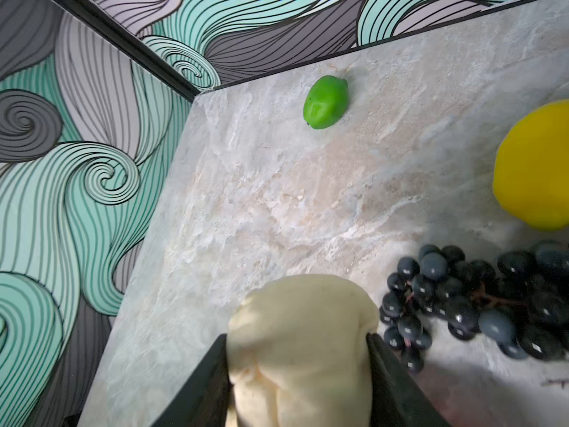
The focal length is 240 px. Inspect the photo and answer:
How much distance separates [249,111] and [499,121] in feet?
1.224

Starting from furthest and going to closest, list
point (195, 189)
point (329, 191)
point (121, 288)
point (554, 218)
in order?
point (121, 288) > point (195, 189) > point (329, 191) > point (554, 218)

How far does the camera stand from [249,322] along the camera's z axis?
82 mm

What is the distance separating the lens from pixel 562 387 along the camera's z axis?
15.4 cm

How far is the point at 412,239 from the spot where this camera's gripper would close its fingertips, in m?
0.185

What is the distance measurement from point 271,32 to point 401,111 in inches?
10.72

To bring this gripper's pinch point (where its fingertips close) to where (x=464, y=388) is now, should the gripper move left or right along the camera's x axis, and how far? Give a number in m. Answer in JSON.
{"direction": "right", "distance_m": 0.136}

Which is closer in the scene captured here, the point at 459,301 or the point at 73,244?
the point at 459,301

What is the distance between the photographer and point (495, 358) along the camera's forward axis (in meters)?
0.176

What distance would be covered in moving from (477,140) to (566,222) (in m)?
0.104

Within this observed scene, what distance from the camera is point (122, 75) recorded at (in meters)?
0.529

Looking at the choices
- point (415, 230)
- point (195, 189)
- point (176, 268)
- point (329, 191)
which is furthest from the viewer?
point (195, 189)

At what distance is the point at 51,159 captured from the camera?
0.467 metres

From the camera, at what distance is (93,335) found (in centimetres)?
54.7

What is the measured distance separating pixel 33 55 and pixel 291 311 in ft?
2.066

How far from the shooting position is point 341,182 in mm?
297

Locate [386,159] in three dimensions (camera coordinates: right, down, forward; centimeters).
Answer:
(11.8, -5.8, 27.2)

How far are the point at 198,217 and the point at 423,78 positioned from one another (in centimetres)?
39.8

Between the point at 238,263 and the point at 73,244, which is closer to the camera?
the point at 238,263

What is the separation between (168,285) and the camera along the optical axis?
0.443 m

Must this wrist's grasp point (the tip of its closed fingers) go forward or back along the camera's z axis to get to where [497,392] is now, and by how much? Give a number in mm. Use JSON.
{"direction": "forward", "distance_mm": 75}

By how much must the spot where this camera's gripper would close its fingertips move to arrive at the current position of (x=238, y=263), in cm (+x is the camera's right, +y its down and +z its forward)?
(-7.2, 1.9, 26.2)

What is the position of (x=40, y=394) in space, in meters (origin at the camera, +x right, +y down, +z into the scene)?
(-0.478, 0.331, 0.495)

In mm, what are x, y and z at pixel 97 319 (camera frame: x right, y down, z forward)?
(-412, 217, 549)

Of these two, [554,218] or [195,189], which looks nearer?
[554,218]

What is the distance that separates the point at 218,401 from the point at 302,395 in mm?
31

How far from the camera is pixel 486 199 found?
8.12 inches
